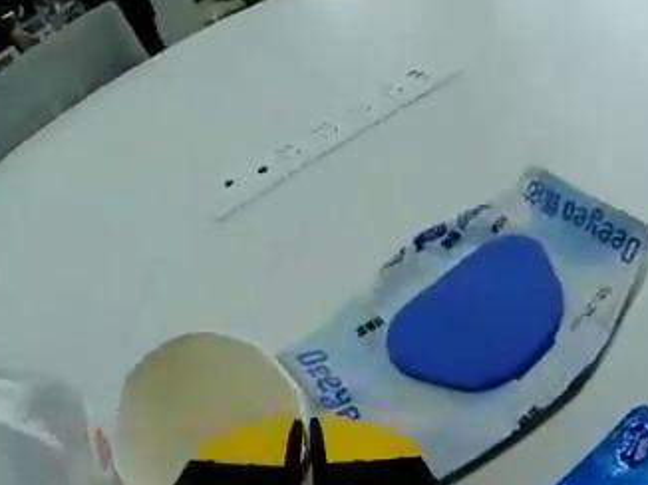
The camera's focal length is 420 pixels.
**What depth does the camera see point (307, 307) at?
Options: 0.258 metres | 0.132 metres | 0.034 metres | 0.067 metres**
0.258 metres

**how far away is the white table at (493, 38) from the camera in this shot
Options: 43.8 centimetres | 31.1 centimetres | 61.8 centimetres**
43.8 centimetres

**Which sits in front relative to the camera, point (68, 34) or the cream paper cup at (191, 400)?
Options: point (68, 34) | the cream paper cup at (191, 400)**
the cream paper cup at (191, 400)

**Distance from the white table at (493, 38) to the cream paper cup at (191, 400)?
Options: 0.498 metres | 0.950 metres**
0.498 metres

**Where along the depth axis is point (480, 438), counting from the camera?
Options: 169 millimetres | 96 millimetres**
169 millimetres

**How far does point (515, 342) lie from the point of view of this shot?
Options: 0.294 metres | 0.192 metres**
0.192 metres

